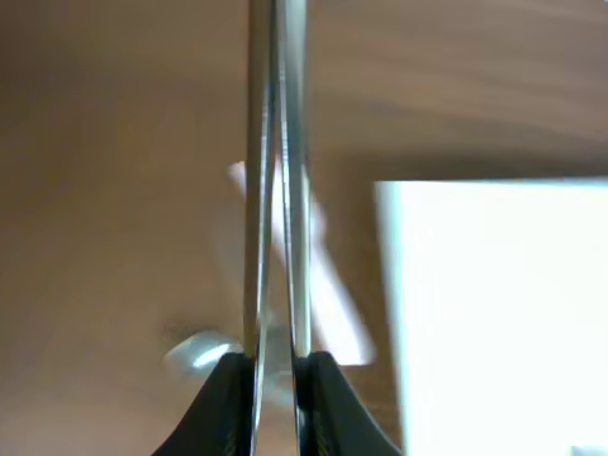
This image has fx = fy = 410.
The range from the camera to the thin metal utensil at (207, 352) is 0.294 metres.
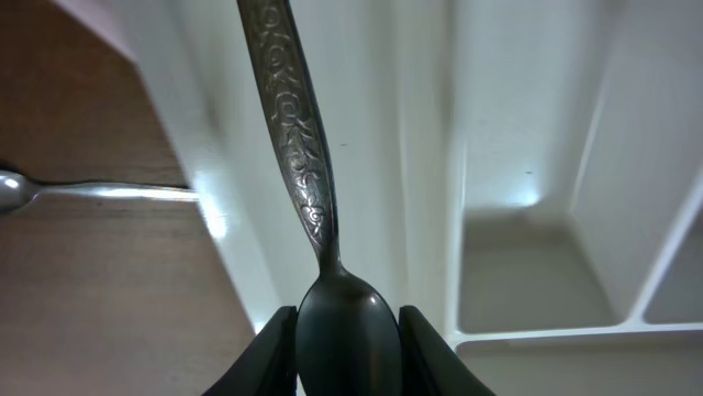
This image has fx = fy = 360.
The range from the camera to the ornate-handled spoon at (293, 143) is 0.071 metres.
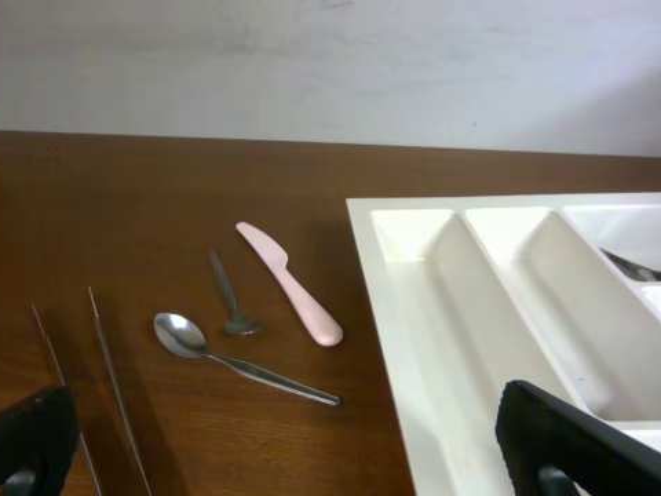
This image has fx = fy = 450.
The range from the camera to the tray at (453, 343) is 0.334 metres.
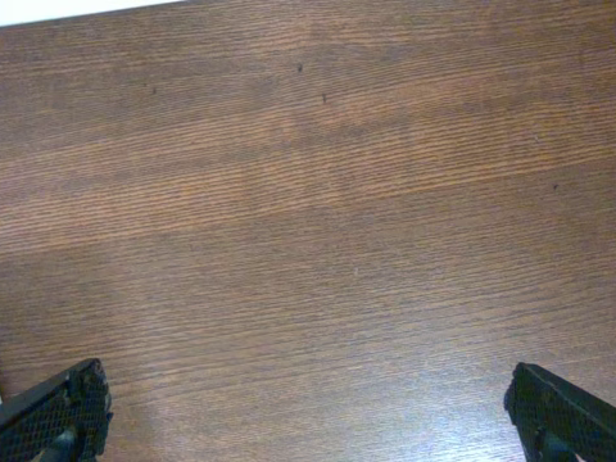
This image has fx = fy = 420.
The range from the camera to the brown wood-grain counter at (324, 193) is 0.269 metres.
